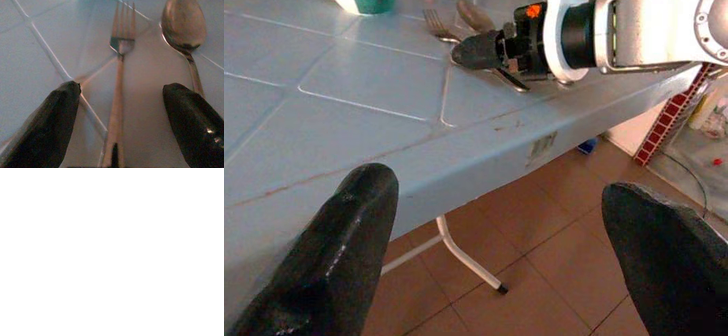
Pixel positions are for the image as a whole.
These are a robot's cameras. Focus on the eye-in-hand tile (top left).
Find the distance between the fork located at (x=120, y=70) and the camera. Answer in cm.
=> 12cm, roughly.
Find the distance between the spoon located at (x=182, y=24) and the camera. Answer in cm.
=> 13cm, roughly.
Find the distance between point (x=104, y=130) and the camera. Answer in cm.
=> 9cm, roughly.
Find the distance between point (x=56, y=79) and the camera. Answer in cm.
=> 11cm, roughly.
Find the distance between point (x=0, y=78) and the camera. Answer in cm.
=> 11cm, roughly.
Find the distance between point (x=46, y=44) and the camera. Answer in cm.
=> 14cm, roughly.
